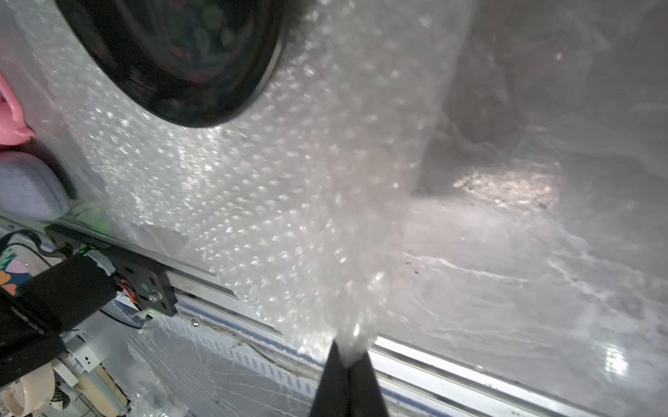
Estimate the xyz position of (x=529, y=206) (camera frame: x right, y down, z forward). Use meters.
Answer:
(0.082, -0.001, 0.109)

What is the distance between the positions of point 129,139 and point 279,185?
0.411 feet

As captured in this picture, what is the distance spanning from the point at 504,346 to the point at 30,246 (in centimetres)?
62.9

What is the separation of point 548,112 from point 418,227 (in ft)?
0.22

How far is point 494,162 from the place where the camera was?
108 millimetres

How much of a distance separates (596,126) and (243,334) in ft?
0.97

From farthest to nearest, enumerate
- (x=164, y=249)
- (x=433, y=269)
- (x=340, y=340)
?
(x=164, y=249)
(x=433, y=269)
(x=340, y=340)

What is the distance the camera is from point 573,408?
0.15m

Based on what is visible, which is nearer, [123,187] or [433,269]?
[433,269]

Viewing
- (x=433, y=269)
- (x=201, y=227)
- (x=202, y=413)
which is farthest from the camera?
(x=202, y=413)

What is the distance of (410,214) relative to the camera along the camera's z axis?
0.13 metres

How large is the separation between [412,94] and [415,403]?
0.22m

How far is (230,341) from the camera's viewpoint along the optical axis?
0.953 ft

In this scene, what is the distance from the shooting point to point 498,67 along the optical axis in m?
0.09

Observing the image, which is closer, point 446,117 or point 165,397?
point 446,117

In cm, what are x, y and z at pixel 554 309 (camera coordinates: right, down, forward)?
(10.5, 4.5, 12.5)

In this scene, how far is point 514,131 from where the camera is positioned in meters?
0.10

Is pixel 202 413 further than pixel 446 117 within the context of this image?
Yes

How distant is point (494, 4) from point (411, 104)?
0.04 meters

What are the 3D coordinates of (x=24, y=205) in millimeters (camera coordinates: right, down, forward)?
(-328, -3, 275)

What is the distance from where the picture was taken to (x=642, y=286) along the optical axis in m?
0.11

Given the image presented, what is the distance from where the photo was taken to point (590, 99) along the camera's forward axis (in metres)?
0.09

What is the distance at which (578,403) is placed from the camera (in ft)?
0.48
